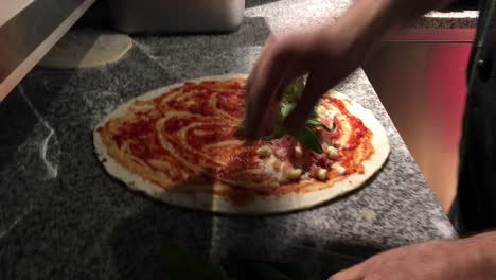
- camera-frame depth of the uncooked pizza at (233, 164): 846 mm
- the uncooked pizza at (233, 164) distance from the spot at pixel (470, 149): 275 mm
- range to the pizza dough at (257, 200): 787 mm
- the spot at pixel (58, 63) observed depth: 1111 mm
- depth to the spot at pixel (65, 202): 787 mm
